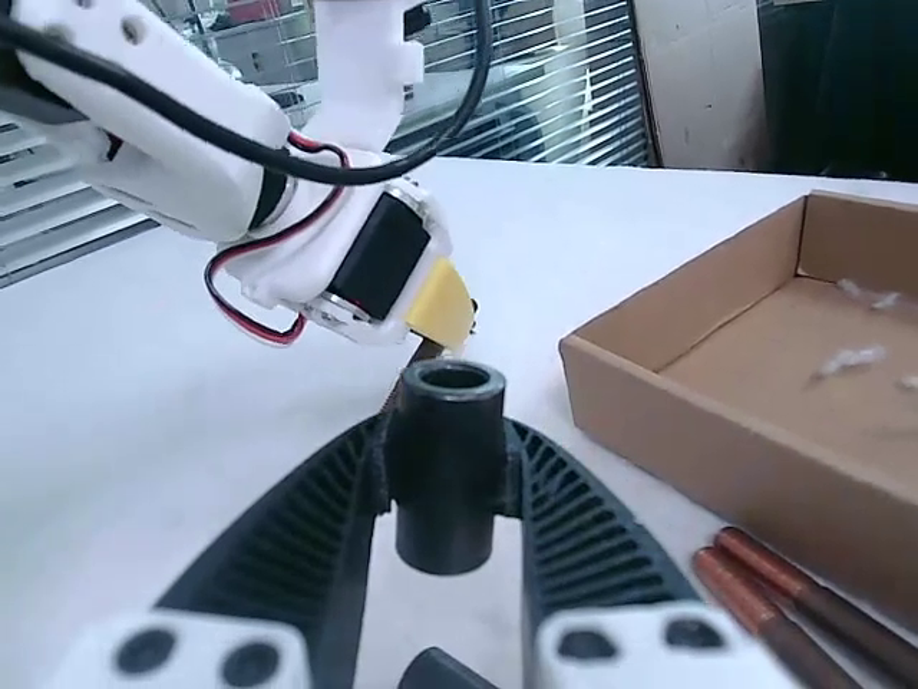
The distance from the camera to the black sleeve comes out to 115 millimetres.
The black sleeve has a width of 22 millimetres.
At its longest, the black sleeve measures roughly 41 millimetres.
